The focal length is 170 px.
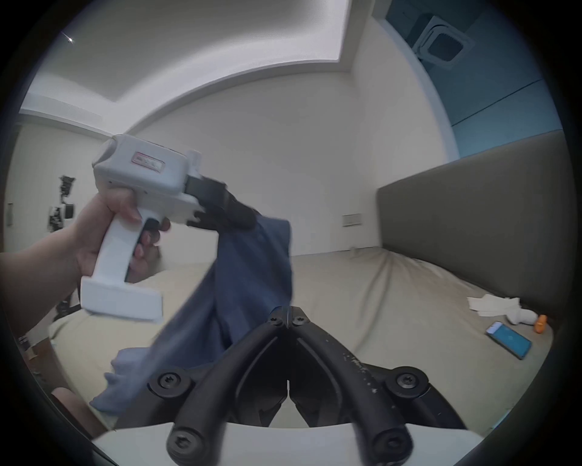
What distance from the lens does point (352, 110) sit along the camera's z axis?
4.283 feet

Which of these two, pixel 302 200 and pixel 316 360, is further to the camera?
pixel 302 200

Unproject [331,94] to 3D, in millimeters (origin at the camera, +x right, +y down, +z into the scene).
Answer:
(393, -1361, 1301)

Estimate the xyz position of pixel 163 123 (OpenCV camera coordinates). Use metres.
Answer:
(-1.531, -1.312, 1.407)

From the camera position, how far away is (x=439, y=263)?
1.942 feet

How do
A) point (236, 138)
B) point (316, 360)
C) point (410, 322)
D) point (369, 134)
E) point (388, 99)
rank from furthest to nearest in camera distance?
point (236, 138) > point (369, 134) > point (388, 99) > point (410, 322) > point (316, 360)

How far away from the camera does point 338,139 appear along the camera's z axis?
53.05 inches

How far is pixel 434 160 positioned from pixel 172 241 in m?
2.197

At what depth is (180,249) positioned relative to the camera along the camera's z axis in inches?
59.74

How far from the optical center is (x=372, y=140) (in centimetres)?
123.7

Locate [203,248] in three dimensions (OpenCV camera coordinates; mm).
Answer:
(-833, 146, 1503)

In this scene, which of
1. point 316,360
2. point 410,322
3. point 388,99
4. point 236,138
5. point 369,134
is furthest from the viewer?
point 236,138

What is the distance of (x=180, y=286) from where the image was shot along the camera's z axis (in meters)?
0.791

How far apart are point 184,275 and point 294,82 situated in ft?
6.517

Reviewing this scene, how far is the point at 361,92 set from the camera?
1.139 meters

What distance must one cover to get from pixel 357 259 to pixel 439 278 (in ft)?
1.671

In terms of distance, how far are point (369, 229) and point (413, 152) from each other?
2.528ft

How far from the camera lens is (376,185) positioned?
136.1cm

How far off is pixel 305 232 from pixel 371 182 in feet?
2.428

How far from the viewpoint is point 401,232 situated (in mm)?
936

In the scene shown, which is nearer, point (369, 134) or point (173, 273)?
point (173, 273)

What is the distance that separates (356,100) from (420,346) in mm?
1892
